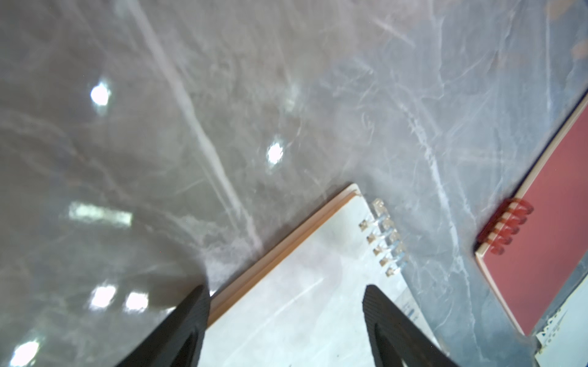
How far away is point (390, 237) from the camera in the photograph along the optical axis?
13.2 cm

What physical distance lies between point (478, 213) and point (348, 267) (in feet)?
0.401

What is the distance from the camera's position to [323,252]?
0.113m

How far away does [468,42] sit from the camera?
12.1 cm

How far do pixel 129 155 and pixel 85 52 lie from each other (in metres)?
0.032

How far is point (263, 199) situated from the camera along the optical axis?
9.7 cm

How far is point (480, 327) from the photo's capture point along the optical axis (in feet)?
0.666

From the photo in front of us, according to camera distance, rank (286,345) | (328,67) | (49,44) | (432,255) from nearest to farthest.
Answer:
(49,44), (328,67), (286,345), (432,255)

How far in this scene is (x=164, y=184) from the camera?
3.19 inches

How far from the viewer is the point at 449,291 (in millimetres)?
170

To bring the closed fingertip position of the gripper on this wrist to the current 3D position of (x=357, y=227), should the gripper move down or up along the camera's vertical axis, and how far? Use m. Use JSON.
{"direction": "up", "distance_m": 0.025}

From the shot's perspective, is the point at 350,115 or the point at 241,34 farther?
the point at 350,115

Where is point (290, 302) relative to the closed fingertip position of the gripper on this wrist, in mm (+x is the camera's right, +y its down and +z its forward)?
(1, 11, 15)

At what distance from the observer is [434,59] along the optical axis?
0.114 m

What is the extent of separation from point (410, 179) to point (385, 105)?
47mm

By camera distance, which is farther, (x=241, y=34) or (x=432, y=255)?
(x=432, y=255)

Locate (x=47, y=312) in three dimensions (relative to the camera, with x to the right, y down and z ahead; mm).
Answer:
(-90, 47, 77)

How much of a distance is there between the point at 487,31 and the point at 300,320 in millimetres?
195

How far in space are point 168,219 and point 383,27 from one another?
0.128 meters

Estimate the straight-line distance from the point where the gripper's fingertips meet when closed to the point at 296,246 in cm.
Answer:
2.2

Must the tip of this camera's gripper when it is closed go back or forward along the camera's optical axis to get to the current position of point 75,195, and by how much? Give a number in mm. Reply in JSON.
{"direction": "back", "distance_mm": 23}

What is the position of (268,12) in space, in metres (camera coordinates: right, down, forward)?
(-0.007, -0.062, 0.081)

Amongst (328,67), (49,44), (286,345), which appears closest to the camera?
(49,44)

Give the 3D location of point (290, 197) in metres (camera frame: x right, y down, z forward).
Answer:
(0.002, 0.008, 0.101)

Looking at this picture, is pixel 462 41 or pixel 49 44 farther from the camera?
pixel 462 41

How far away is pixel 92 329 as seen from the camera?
83mm

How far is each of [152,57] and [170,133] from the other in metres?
0.024
